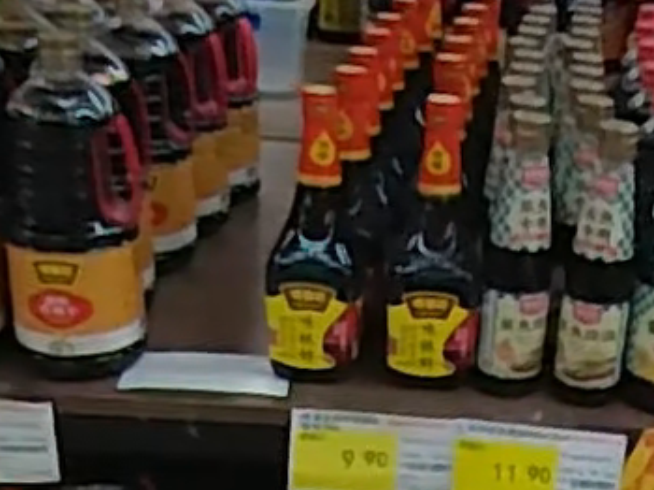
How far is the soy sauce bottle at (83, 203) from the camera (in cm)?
103.5
